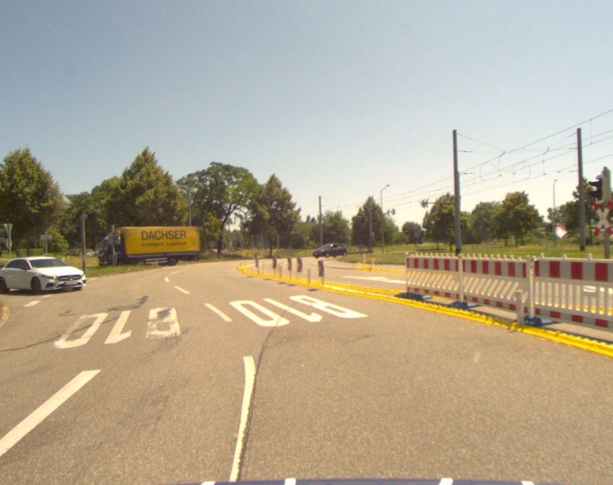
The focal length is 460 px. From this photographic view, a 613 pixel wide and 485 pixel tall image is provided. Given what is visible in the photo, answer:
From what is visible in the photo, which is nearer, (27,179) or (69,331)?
(69,331)

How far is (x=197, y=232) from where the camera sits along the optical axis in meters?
43.2

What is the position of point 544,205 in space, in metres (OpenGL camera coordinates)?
(35.76, 5.58, -71.49)

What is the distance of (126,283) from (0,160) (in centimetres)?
3286

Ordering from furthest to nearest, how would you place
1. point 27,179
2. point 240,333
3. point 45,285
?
1. point 27,179
2. point 45,285
3. point 240,333

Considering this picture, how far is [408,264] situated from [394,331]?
13951 millimetres

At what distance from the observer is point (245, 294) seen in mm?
14520

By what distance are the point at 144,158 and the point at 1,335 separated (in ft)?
133

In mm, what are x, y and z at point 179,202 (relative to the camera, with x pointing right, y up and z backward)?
(-13190, 4098, -46837)

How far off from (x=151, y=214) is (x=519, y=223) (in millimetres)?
55294

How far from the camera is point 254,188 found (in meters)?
62.6

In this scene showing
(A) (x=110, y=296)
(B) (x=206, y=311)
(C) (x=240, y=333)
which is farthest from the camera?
(A) (x=110, y=296)

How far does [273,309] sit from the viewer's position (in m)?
10.8

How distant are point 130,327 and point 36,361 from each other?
254cm

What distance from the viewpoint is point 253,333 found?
8.51m

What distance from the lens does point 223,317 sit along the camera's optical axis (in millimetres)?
10324

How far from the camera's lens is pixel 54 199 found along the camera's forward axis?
44.3 meters

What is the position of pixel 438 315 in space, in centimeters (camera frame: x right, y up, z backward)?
(252, -141, -901)

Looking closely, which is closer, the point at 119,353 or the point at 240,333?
the point at 119,353

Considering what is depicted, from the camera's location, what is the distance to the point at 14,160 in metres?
43.8

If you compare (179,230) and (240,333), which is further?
(179,230)

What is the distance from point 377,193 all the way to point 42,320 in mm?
61901

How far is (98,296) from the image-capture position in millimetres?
16094
